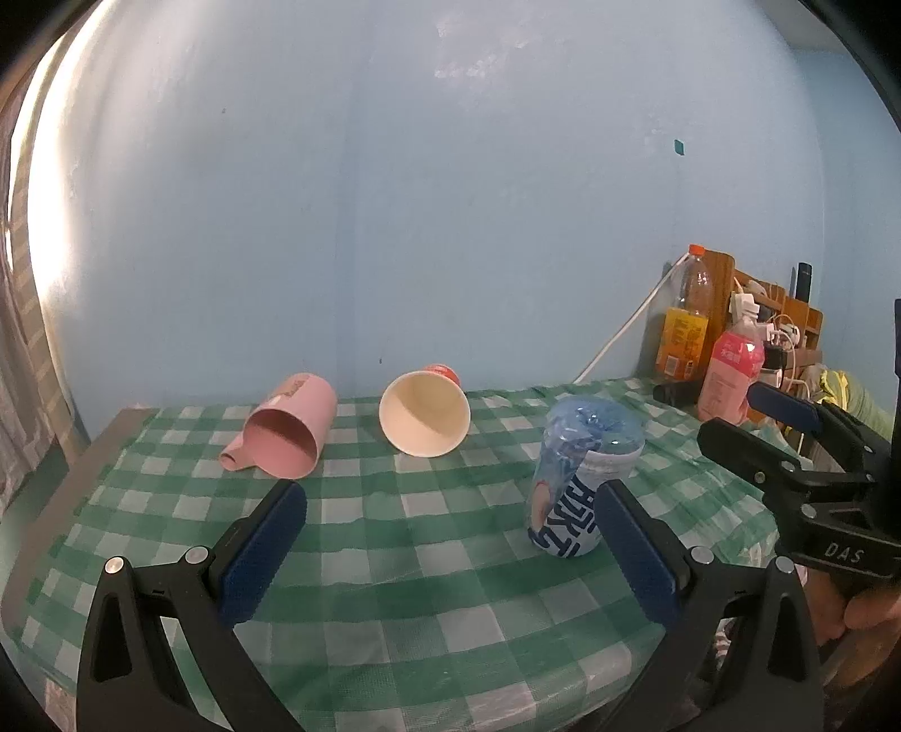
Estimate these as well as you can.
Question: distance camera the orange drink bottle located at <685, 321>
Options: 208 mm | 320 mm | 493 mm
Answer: 493 mm

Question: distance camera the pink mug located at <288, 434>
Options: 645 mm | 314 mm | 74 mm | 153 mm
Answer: 314 mm

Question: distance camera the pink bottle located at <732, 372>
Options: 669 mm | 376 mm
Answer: 376 mm

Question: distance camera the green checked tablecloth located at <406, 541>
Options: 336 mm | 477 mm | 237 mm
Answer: 237 mm

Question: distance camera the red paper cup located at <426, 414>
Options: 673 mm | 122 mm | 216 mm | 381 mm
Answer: 381 mm

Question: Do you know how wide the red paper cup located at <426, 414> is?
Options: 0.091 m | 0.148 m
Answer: 0.091 m

